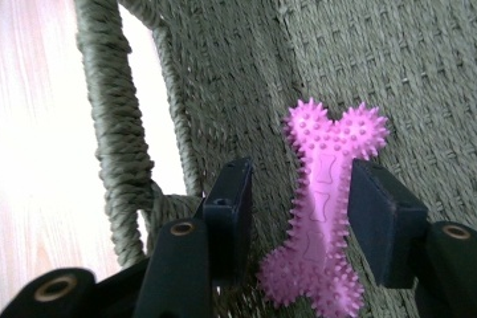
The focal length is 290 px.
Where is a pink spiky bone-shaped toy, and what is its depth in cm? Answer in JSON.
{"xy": [306, 268], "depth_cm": 15.2}
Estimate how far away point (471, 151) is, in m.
0.164
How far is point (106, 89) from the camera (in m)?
0.084
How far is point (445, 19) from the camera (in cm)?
17.4
